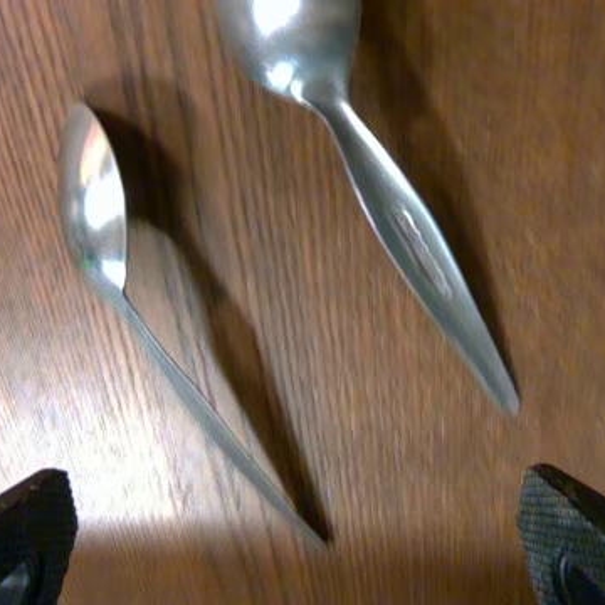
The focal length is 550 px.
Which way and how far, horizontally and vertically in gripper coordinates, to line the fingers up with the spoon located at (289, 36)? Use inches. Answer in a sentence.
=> You'd move 0.1 in to the left and 2.9 in up.
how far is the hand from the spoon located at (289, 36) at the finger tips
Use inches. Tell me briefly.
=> About 3.3 in from the spoon located at (289, 36).
